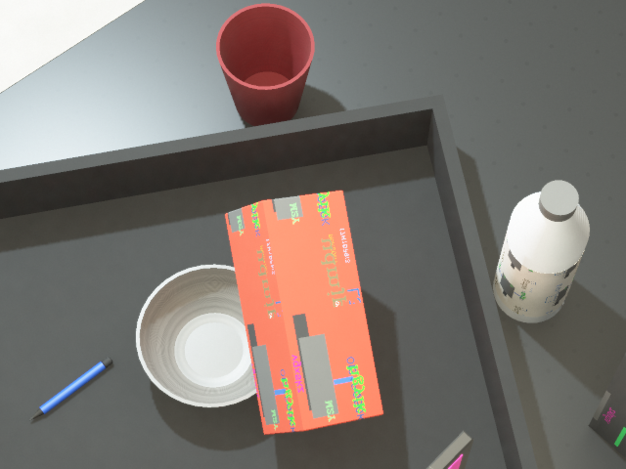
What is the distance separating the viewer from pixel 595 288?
154.1cm

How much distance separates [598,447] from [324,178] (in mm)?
339

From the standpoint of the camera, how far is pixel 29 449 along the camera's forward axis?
1476 millimetres

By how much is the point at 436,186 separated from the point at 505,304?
0.432ft

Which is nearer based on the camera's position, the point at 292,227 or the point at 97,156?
the point at 292,227

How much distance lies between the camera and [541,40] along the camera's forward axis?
5.377 ft

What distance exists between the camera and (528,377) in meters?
1.508

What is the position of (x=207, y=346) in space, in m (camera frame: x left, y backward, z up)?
(0.090, -1.509, -0.096)

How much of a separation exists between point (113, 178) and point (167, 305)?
0.123 metres

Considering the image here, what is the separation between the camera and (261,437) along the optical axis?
4.861 ft

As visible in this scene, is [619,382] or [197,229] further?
[197,229]

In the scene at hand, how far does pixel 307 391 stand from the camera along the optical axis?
1395 millimetres

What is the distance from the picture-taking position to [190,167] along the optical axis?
60.60 inches

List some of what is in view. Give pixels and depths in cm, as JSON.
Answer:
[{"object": "cup", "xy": [265, 61], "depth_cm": 160.5}, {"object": "box", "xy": [303, 313], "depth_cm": 140.3}]

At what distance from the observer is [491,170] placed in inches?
62.42

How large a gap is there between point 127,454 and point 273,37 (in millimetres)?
394

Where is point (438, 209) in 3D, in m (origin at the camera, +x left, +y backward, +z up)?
(-0.112, -1.566, 0.022)

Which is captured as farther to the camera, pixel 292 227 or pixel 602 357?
pixel 602 357
